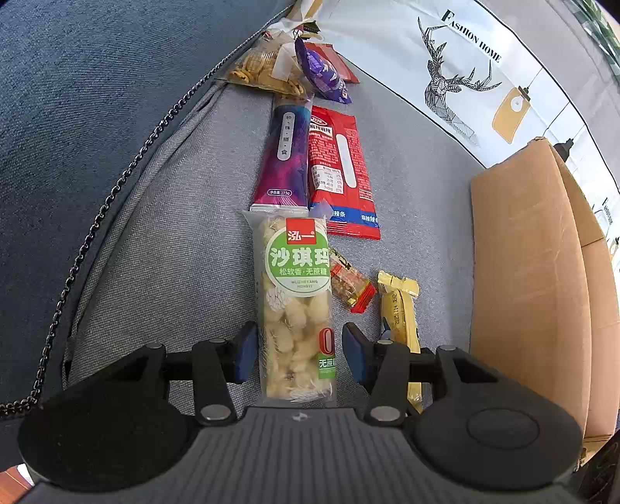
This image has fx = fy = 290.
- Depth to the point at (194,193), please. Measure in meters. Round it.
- 0.18 meters
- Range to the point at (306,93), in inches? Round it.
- 9 inches
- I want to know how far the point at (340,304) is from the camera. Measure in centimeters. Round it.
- 20 centimeters
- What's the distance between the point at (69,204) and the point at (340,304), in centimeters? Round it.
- 17 centimeters
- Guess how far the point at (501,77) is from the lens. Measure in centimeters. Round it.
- 35 centimeters
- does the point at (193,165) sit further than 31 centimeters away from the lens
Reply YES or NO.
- NO
